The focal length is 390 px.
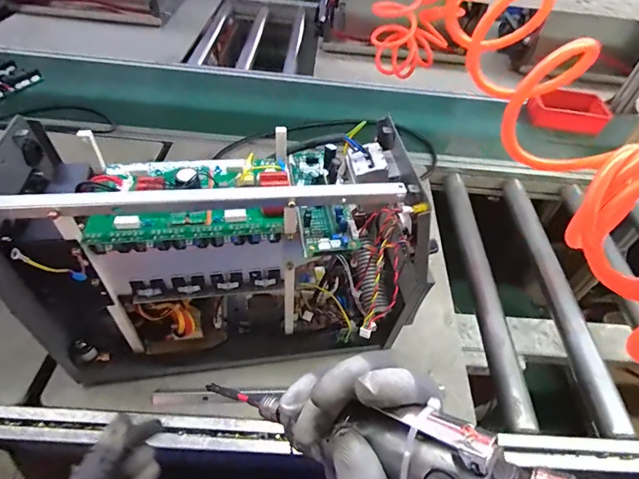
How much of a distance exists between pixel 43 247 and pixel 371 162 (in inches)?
14.66

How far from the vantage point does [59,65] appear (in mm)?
1095

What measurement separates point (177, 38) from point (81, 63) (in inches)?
16.28

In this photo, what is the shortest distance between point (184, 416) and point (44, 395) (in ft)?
0.629

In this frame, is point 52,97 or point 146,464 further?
point 52,97

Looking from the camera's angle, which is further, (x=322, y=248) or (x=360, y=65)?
(x=360, y=65)

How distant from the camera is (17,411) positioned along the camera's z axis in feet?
1.727

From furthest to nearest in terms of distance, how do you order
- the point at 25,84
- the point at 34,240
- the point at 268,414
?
the point at 25,84 > the point at 34,240 > the point at 268,414

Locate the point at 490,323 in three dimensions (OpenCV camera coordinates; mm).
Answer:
(302, 148, 676)

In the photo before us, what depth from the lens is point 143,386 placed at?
55.6 cm

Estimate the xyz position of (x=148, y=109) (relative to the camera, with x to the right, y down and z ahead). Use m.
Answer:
(-0.433, -0.332, 1.012)

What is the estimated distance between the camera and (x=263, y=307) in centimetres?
58.2

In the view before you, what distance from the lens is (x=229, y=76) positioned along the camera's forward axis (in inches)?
45.89

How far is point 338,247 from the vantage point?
1.406 feet

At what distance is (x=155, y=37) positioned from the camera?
137.9cm

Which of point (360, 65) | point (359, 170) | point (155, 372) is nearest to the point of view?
point (359, 170)

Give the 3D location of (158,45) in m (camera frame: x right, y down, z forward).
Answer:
(-0.565, -0.684, 1.400)

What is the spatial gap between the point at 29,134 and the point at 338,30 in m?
1.169

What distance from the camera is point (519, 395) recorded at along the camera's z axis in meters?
0.589

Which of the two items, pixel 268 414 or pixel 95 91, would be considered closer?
pixel 268 414

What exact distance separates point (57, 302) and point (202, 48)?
1.068 metres

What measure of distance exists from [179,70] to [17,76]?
39.4 centimetres

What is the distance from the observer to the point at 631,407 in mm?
1094
